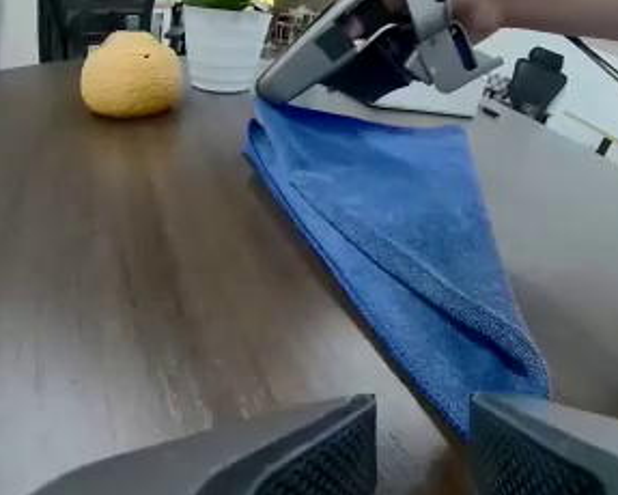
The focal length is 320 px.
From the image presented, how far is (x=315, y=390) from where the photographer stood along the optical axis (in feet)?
0.389

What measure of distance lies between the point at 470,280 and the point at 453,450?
0.096 meters

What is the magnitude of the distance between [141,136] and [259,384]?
0.803 feet

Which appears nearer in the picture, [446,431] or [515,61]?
[446,431]

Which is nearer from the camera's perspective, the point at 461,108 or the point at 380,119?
the point at 380,119

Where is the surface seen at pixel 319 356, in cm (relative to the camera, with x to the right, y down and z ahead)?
(0.3, 4.4, 13.0)

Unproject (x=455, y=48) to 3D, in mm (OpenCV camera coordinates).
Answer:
(99, -150, 199)

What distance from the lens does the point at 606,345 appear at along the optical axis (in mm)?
133

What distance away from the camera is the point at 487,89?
239.8cm

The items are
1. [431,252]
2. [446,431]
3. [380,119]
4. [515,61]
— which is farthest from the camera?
[515,61]

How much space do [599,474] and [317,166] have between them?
235 mm

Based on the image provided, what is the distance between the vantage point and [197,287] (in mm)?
154

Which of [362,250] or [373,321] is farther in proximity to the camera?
[362,250]

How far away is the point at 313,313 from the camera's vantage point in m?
0.148

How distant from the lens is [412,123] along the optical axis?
426 mm

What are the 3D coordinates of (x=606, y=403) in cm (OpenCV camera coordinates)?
(13.7, 8.0, 10.5)

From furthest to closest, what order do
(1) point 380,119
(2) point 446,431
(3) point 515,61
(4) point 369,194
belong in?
(3) point 515,61 > (1) point 380,119 > (4) point 369,194 > (2) point 446,431

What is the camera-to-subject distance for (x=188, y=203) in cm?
20.5

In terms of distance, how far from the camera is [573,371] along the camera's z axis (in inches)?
4.78

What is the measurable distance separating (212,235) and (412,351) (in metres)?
0.120

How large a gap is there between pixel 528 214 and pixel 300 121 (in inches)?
8.62

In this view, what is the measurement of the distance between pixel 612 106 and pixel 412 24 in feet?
9.759

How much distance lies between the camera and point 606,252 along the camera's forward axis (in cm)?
21.3
